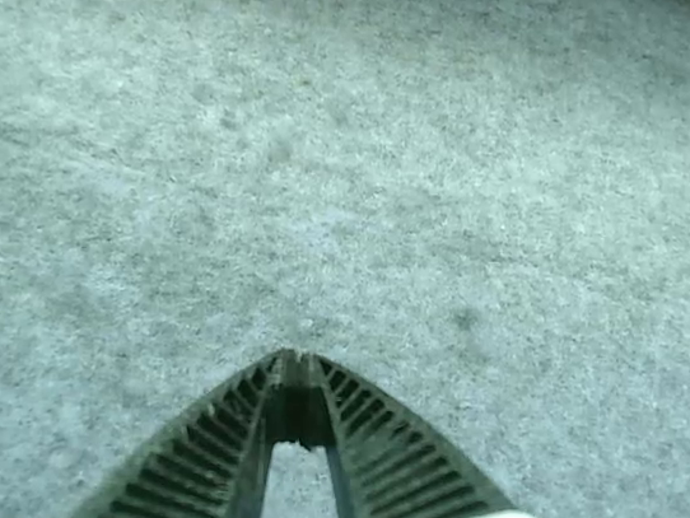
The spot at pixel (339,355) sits 182 millimetres from the camera.
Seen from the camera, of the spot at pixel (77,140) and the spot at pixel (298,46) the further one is the spot at pixel (298,46).
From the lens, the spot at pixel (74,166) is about 187 millimetres away.
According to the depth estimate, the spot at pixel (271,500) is 159 millimetres from the camera.
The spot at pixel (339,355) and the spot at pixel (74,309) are 80 millimetres apart.
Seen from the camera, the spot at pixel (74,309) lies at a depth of 168 millimetres.
